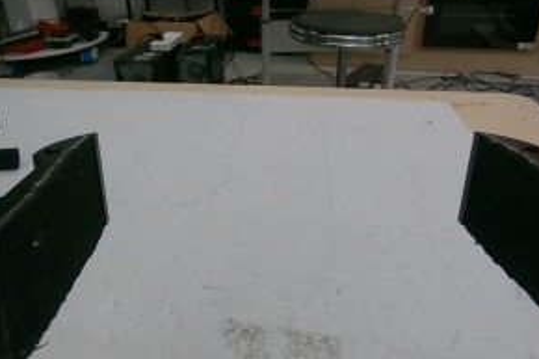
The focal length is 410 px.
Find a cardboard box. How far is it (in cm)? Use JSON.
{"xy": [194, 23], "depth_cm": 260.3}
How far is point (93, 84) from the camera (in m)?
0.481
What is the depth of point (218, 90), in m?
0.451
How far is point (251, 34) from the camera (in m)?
2.848
